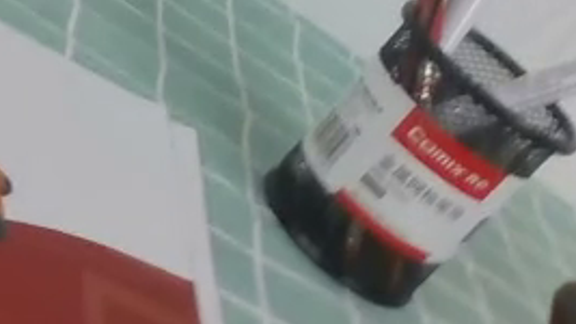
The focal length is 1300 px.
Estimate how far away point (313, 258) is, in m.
0.571
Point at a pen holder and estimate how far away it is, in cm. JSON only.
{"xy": [398, 173], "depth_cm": 55.4}
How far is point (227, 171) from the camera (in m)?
0.589
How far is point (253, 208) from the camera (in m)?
0.576
